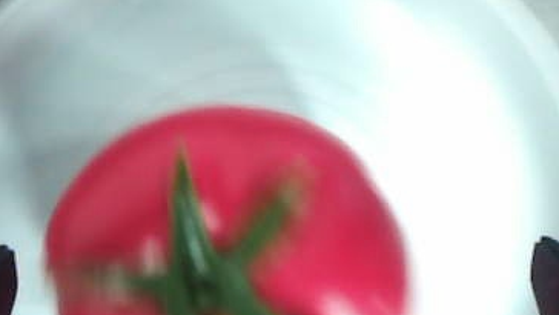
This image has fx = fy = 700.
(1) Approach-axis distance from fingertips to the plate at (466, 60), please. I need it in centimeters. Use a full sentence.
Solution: The axial distance from the jaws to the plate at (466, 60) is 8.3 cm.
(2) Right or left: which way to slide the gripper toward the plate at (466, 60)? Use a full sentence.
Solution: For alignment with the plate at (466, 60), the direction of travel is right.
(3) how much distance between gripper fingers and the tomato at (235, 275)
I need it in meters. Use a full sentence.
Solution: From the end effector fingertips to the tomato at (235, 275) it is 0.016 m.
